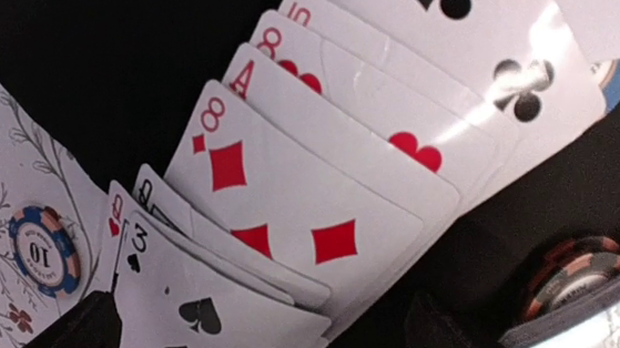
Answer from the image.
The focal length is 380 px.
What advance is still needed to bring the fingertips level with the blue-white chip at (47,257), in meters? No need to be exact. 0.03 meters forward.
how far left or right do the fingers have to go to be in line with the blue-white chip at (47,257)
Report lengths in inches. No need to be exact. It's 3 inches left.
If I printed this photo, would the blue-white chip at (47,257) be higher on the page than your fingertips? Yes.
